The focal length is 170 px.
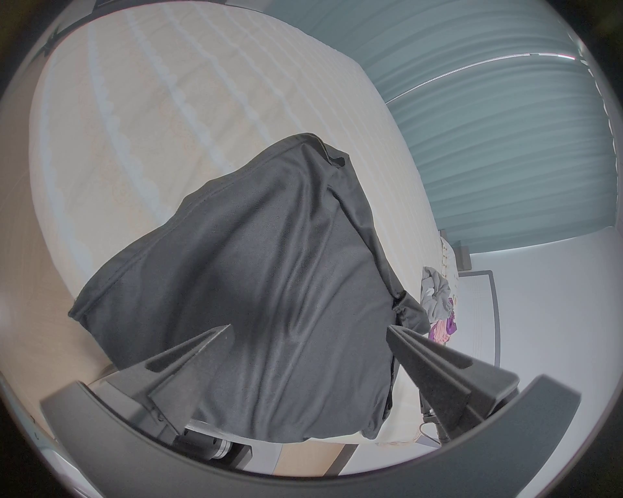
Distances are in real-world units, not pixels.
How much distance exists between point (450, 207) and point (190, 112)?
1.872 m

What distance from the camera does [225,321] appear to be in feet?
0.421

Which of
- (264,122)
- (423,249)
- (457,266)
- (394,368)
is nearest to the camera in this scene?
(264,122)

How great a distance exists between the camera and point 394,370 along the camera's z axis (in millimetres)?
334

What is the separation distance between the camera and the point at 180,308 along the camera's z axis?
0.106 m

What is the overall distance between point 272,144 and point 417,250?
61.9cm

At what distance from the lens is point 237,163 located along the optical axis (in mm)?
156

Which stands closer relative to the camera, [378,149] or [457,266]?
[378,149]

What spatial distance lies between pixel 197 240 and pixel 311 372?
19.5 cm

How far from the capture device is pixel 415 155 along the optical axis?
1.183 m

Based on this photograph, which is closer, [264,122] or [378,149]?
[264,122]

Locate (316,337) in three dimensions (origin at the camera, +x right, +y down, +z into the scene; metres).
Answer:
(0.008, 0.109, 0.192)

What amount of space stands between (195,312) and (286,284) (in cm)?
9.1

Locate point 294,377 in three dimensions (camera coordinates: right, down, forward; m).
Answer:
(-0.018, 0.148, 0.164)

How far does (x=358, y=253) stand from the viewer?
10.87 inches

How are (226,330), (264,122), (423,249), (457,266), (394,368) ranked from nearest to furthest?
1. (226,330)
2. (264,122)
3. (394,368)
4. (423,249)
5. (457,266)

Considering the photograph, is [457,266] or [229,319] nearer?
[229,319]

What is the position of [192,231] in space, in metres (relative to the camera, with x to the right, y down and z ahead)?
(-0.095, -0.014, 0.118)

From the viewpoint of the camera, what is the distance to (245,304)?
5.62 inches

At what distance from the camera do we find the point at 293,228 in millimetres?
190

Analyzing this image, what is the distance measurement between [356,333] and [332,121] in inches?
16.09

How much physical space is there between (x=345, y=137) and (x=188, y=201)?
1.105 ft

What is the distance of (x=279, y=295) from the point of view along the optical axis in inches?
6.56
